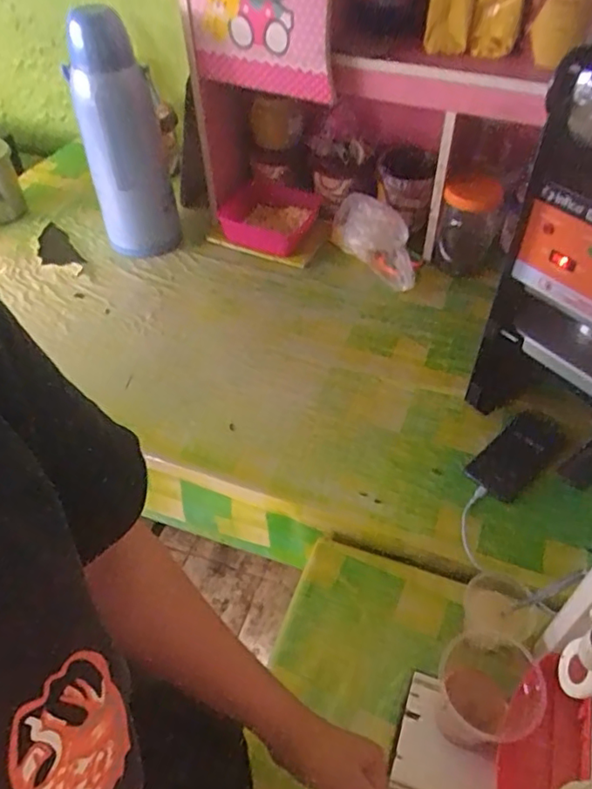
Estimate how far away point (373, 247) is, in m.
1.012
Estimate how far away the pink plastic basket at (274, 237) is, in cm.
113.0
